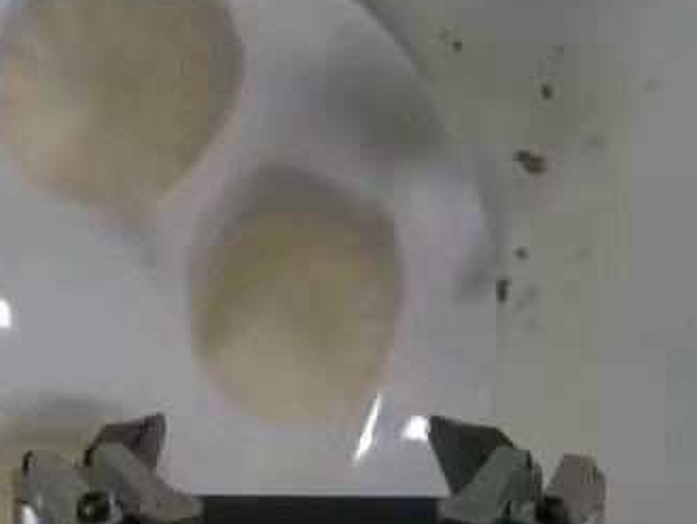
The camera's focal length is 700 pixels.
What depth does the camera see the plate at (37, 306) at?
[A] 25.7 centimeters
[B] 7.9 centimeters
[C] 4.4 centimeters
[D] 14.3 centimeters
A
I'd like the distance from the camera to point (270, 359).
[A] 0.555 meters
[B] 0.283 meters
B
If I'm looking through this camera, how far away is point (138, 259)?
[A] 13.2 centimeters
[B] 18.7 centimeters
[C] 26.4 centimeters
C
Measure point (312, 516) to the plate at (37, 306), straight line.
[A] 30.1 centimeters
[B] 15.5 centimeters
B
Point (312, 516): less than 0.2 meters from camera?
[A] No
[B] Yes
B
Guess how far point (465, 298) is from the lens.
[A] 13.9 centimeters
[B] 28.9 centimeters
B
